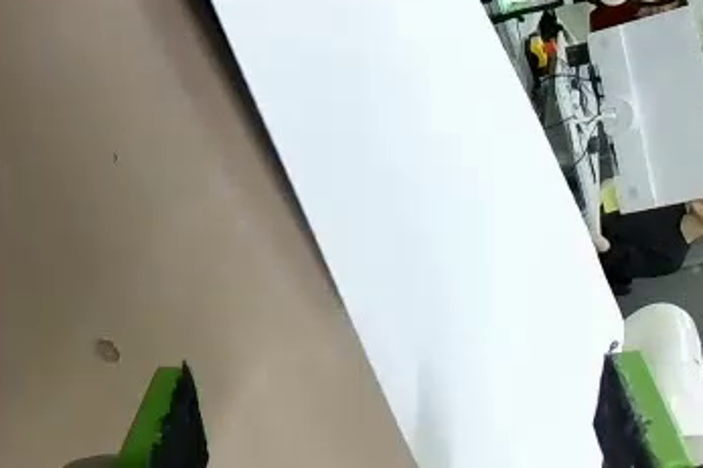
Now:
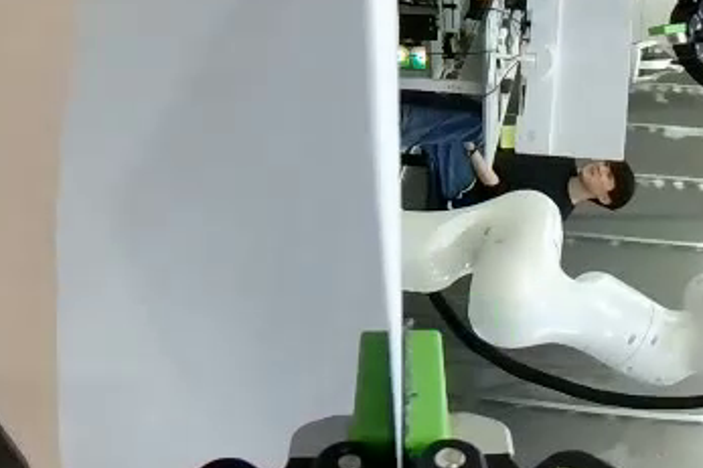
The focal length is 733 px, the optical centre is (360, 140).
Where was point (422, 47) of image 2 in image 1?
hidden
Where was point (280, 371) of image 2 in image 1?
out of view
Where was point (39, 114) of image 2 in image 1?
out of view
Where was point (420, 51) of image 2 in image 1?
hidden
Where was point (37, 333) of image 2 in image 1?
out of view
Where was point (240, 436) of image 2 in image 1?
out of view
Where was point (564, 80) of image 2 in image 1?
[650, 125]
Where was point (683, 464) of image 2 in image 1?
out of view
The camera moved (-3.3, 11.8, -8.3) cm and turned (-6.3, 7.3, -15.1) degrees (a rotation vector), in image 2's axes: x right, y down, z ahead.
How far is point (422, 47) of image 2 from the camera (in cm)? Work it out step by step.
Same point in image 1: hidden, so can't triangulate
Estimated depth ≈ 265.0 cm
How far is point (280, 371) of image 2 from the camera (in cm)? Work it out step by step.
Same point in image 1: out of view, so can't triangulate
Estimated depth ≈ 18.6 cm
